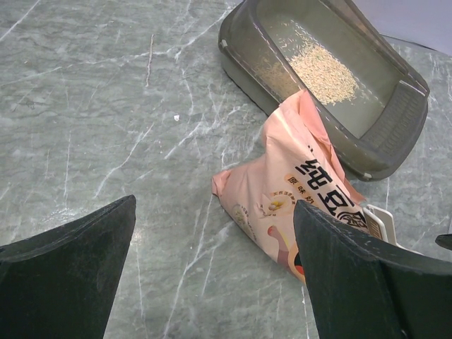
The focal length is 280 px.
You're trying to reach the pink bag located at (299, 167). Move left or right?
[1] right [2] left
[1] right
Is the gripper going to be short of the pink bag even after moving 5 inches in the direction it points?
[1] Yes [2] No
[2] No
